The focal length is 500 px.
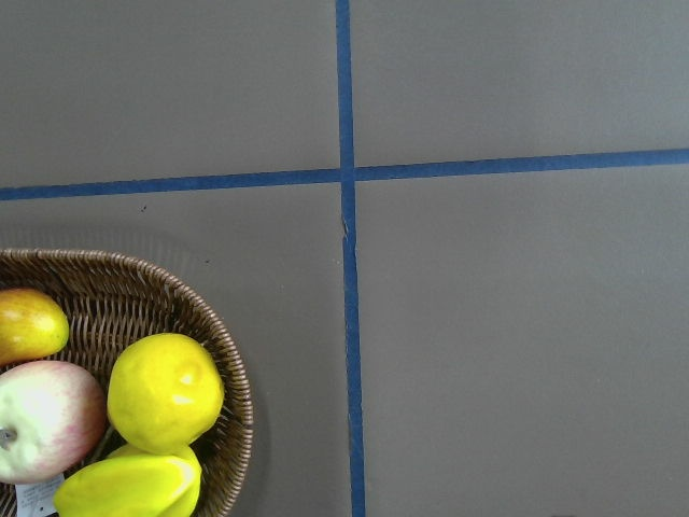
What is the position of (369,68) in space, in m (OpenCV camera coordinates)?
(0.018, -0.138, 0.364)

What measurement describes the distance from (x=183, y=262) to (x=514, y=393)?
26.4cm

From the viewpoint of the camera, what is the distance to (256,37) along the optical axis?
0.374m

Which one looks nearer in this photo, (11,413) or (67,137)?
(11,413)

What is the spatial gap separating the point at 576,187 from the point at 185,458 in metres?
0.326

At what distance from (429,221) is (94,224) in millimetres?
259

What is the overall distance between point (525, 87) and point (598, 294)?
0.154 metres

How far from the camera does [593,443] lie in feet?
1.153

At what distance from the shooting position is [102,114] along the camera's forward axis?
0.388 meters

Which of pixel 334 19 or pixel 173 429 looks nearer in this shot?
pixel 173 429

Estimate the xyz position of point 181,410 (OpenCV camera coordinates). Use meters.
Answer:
(-0.102, 0.096, 0.309)

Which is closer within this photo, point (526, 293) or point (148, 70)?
point (526, 293)

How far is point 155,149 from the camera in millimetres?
384

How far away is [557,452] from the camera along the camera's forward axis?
35.4 centimetres

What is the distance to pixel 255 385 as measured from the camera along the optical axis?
37.6 cm

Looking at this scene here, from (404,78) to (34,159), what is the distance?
297 mm

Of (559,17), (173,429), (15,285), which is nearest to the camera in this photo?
(173,429)

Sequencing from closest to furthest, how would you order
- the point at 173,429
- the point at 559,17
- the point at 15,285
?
the point at 173,429 < the point at 559,17 < the point at 15,285

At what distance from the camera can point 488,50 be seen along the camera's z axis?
1.163ft

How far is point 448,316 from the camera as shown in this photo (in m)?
0.361

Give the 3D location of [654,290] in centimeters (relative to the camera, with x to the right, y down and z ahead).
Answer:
(21.4, 2.3, 34.6)

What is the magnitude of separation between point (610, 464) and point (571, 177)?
20.5 cm

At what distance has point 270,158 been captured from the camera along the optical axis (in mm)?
374
